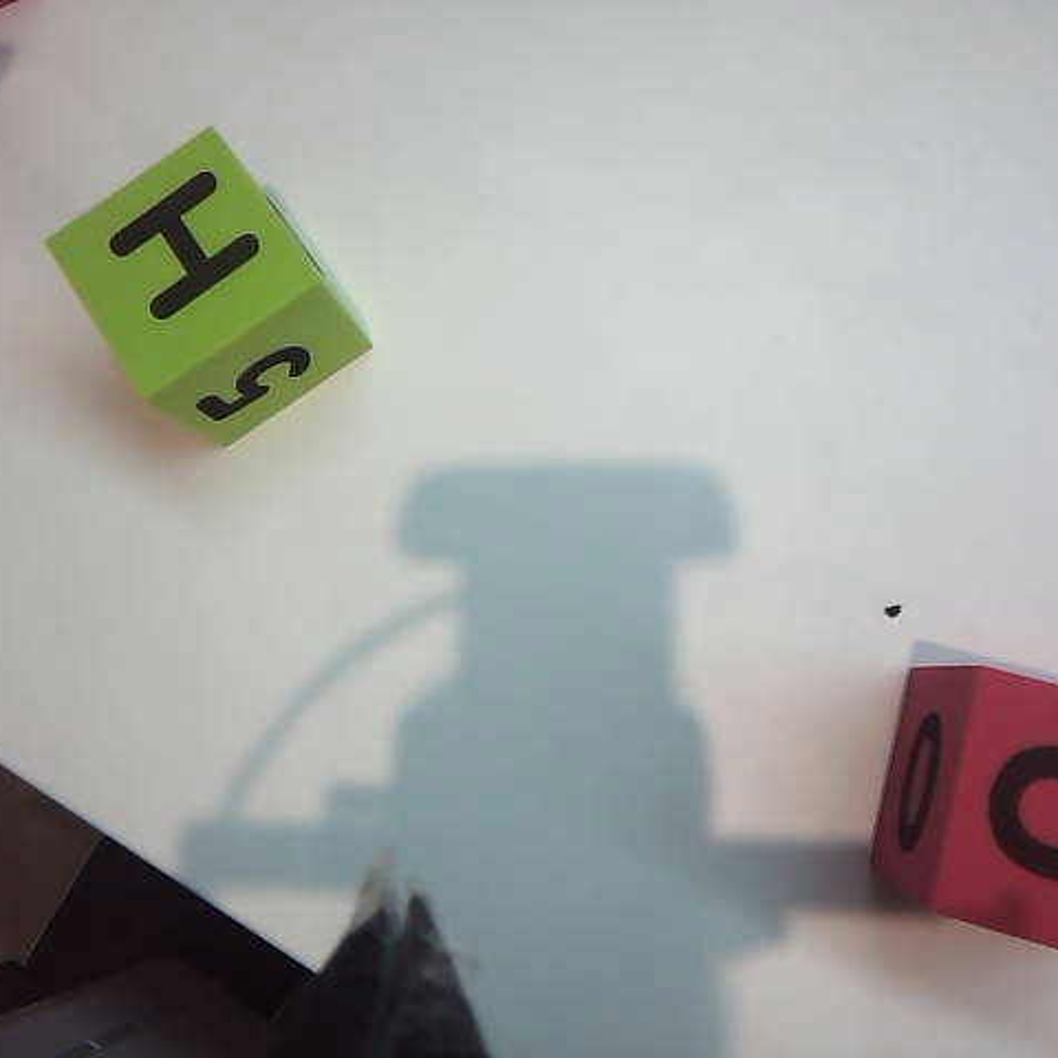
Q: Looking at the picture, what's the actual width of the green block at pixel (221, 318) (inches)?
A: A grasp on the green block at pixel (221, 318) requires a jaw opening of about 2.0 inches.
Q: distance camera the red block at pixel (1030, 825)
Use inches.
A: From where the picture was taken, the red block at pixel (1030, 825) is about 7.8 inches away.
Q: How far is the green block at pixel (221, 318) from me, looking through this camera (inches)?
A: In this image, the depth of the green block at pixel (221, 318) is roughly 9.4 inches.
